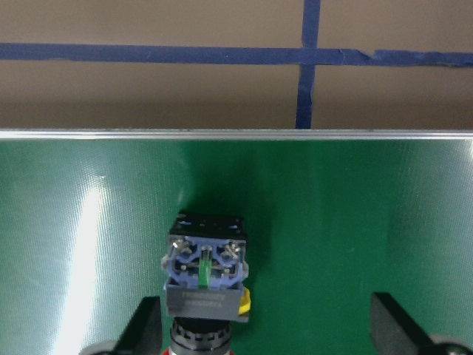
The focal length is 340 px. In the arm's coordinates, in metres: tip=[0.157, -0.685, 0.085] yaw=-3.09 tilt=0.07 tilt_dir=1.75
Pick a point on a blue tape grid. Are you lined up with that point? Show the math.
Blue tape grid: at (309, 55)
Spot straight below the gripper: (260, 282)
Gap right in the picture ~ 0.037 m
Gap up in the picture ~ 0.120 m
Picture right, in the arm's axes = (cos(yaw), sin(yaw)) = (cos(-3.09), sin(-3.09)) = (-0.999, -0.052)
Picture up, in the arm's axes = (-sin(yaw), cos(yaw)) = (0.052, -0.999)
Move = gap right * picture right + gap up * picture up = 0.037 * (-0.999, -0.052) + 0.120 * (0.052, -0.999) = (-0.031, -0.122) m
Target = tip + move = (0.157, -0.685) + (-0.031, -0.122) = (0.126, -0.807) m
Distance to move = sqrt((-0.031)**2 + (-0.122)**2) = 0.126 m
Lined up (within 0.02 m)? 0.126 >= 0.02, so no
